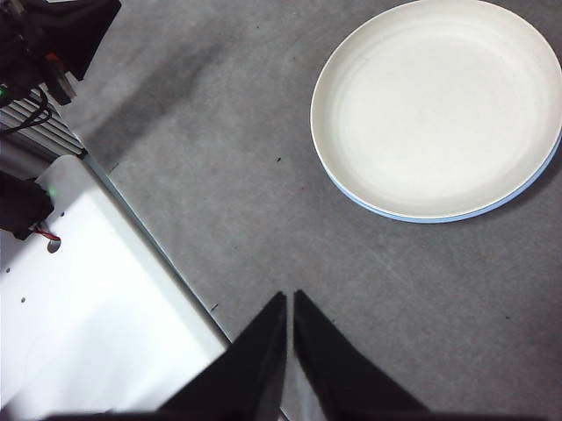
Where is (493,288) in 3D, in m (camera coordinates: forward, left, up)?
(0.298, -0.154, -0.060)

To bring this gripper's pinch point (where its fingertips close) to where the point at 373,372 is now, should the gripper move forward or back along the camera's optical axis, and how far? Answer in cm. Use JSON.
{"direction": "back", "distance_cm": 4.6}

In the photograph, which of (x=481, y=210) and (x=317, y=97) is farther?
(x=317, y=97)

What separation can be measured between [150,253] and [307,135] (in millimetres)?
203

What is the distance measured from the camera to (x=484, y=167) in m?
0.32

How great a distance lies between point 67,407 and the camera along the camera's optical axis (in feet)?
1.26

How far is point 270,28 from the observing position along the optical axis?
46.0 cm

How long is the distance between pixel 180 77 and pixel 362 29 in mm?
230

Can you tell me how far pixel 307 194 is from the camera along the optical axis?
37.8cm

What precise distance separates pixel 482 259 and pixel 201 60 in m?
0.38

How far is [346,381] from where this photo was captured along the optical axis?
0.241 feet

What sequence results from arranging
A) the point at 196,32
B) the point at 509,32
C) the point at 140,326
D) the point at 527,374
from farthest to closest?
the point at 196,32, the point at 140,326, the point at 509,32, the point at 527,374

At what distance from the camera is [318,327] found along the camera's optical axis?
0.314 ft

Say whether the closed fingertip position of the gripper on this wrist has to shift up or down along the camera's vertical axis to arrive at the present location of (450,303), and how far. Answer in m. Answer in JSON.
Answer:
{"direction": "down", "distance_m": 0.043}

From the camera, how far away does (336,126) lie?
1.223 feet

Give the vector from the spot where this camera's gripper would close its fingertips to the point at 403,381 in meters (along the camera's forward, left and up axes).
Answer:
(0.176, -0.086, -0.101)

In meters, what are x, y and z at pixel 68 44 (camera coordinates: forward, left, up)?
(0.361, 0.200, 0.150)

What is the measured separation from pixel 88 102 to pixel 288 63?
277mm

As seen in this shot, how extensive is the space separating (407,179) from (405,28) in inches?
5.78

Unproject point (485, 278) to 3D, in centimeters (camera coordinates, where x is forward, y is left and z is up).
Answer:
(30.3, -15.0, -5.3)

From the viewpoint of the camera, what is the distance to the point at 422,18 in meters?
0.36

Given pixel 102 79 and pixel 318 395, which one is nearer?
pixel 318 395

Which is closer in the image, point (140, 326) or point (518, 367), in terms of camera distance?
point (518, 367)

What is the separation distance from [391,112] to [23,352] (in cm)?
45.2

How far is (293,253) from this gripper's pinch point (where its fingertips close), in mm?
240

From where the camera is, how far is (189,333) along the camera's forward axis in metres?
0.37

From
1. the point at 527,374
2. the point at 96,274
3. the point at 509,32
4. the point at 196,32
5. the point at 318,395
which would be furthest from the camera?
the point at 196,32
